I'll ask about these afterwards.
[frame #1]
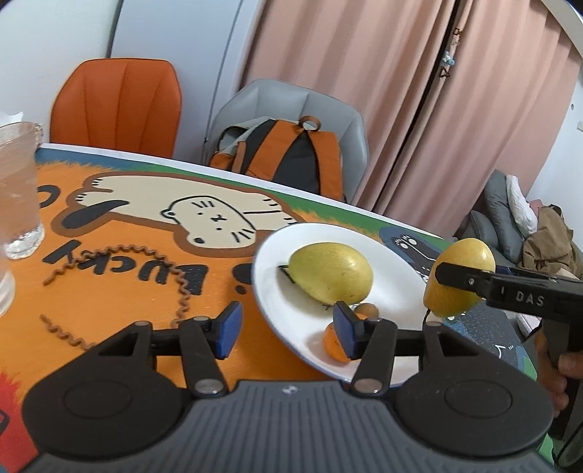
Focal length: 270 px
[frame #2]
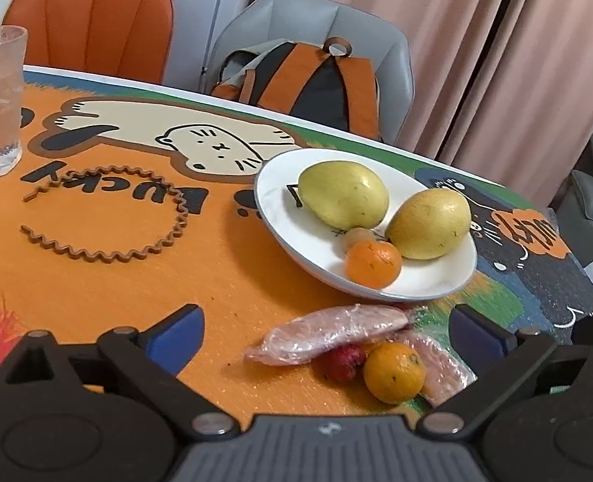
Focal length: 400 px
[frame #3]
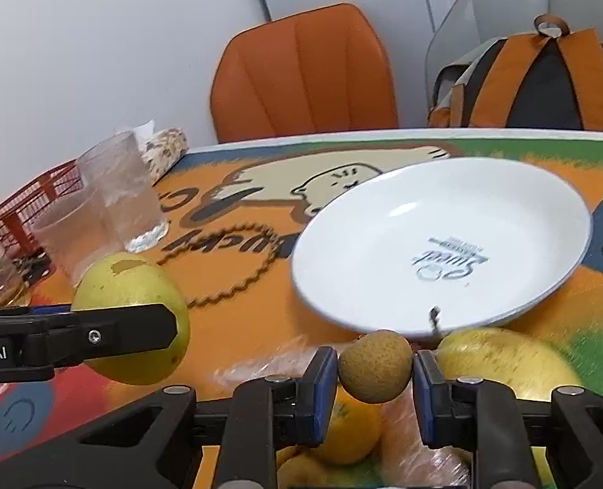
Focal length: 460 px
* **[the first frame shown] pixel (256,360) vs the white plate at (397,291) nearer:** Pixel (256,360).
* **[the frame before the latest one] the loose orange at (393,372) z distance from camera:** 0.22 m.
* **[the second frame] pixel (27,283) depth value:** 0.22 m.
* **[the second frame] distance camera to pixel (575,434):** 0.05 m.
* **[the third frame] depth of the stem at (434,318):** 0.24 m.
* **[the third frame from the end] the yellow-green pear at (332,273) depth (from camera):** 0.24 m.
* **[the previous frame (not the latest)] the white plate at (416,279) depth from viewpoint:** 0.32 m.
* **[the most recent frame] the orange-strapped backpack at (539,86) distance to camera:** 0.65 m.
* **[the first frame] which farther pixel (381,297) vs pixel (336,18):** Pixel (336,18).
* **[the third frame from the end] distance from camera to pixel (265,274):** 0.24 m.
